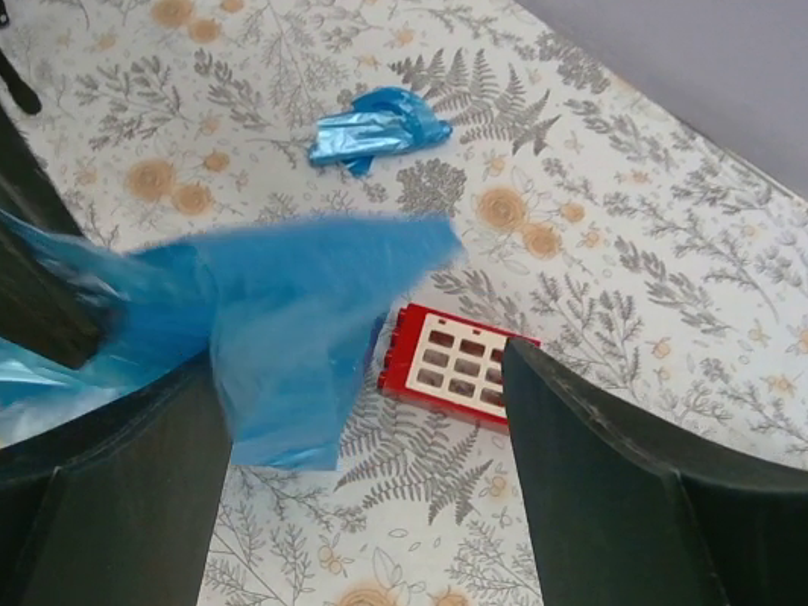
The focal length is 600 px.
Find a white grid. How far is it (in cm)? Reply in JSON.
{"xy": [459, 372], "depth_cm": 40.2}
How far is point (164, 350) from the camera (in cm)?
11.8
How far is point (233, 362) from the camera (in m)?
0.129
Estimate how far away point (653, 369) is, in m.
0.439
